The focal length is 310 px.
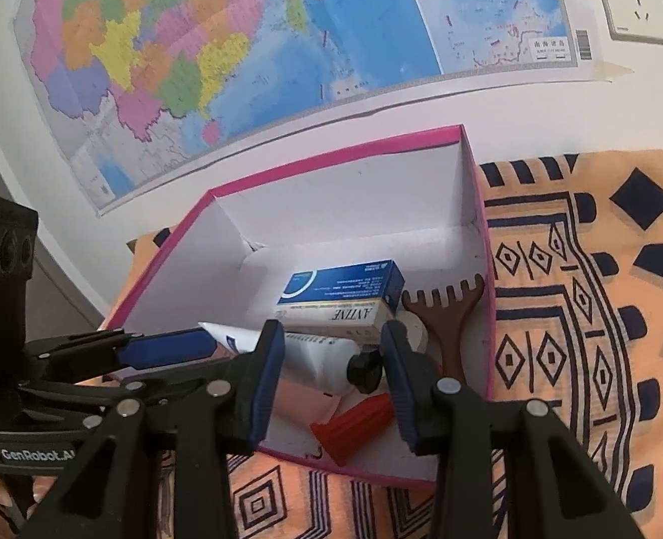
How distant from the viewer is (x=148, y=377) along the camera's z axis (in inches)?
3.87

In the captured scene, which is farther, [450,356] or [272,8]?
[272,8]

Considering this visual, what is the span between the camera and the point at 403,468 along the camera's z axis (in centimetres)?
15.9

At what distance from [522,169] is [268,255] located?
0.983 ft

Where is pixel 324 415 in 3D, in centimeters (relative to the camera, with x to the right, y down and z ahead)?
(-0.5, 10.4, 20.3)

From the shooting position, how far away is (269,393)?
0.088 meters

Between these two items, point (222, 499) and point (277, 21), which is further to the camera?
point (277, 21)

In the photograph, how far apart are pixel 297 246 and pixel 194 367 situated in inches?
10.43

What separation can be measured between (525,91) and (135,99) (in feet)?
1.578

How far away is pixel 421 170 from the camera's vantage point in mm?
250

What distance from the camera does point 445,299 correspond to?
0.226m

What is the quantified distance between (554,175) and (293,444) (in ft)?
1.009

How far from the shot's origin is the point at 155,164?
410mm

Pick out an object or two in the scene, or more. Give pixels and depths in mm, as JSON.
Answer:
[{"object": "map", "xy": [292, 37], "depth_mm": 228}, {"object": "blue-and-white medicine carton", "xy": [343, 293], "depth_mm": 236}, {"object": "brown comb", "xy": [448, 323], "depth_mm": 206}, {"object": "white tube", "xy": [312, 353], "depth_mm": 123}, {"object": "pink-rimmed white box", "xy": [443, 238], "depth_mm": 281}]

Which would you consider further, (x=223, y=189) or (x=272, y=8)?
(x=223, y=189)

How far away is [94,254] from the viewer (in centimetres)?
80.8

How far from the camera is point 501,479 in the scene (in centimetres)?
12.9

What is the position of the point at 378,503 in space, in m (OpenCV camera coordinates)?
(0.029, 0.147, 0.150)
